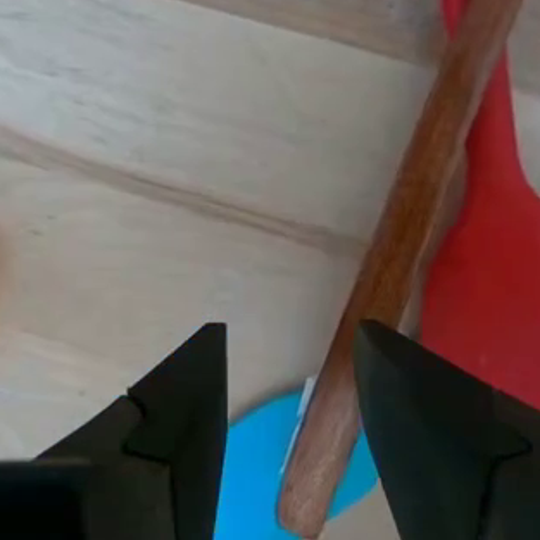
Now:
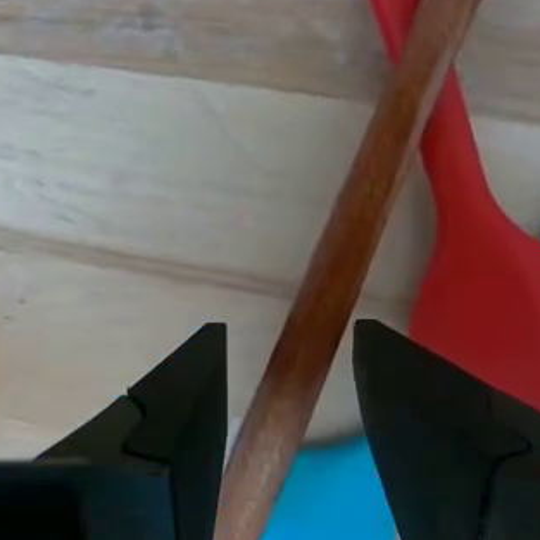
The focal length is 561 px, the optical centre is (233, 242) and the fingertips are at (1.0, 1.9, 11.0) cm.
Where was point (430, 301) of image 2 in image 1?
[449, 269]
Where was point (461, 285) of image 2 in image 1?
[483, 248]
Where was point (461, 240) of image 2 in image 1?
[489, 206]
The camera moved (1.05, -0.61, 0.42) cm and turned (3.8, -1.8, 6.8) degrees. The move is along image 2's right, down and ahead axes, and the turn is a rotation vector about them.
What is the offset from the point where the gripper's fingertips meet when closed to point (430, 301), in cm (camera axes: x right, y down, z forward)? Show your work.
Match in image 1: (449, 269)
Lens distortion: small
With the camera's turn undone = (449, 269) rotated by (-3.8, 1.8, -6.8) degrees = (474, 280)
Shift in x = 474 - 430 = 44 px
Pixels from centre = 474 - 233 = 241 px
Depth = (focal length * move right - pixels from centre * move ahead) / shift = (561 * 1.05 - 241 * 0.42) / 44 = (589.05 - 101.22) / 44 = 487.83 / 44 = 11.1 cm
Right of the camera = (x - centre x) * depth / focal length = (430 - 233) * 11.1 / 561 = 3.9 cm
Down from the camera = (y - centre y) * depth / focal length = (301 - 242) * 11.1 / 561 = 1.2 cm
From the fingertips = (right, down, depth) - fingertips = (3.9, 1.2, 11.1) - (1.0, 1.9, 11.0) = (2.9, -0.7, 0.1) cm
Between the fingers? maybe
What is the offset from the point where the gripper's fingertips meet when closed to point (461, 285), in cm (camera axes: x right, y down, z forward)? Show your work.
Match in image 1: (483, 248)
Lens distortion: small
With the camera's turn undone = (483, 248) rotated by (-3.8, 1.8, -6.8) degrees = (506, 254)
Shift in x = 506 - 461 = 45 px
Pixels from centre = 506 - 233 = 273 px
Depth = (focal length * move right - pixels from centre * move ahead) / shift = (561 * 1.05 - 273 * 0.42) / 45 = (589.05 - 114.66) / 45 = 474.39 / 45 = 10.5 cm
Right of the camera = (x - centre x) * depth / focal length = (461 - 233) * 10.5 / 561 = 4.3 cm
Down from the camera = (y - centre y) * depth / focal length = (285 - 242) * 10.5 / 561 = 0.8 cm
From the fingertips = (right, down, depth) - fingertips = (4.3, 0.8, 10.5) - (1.0, 1.9, 11.0) = (3.3, -1.1, -0.5) cm
Between the fingers? maybe
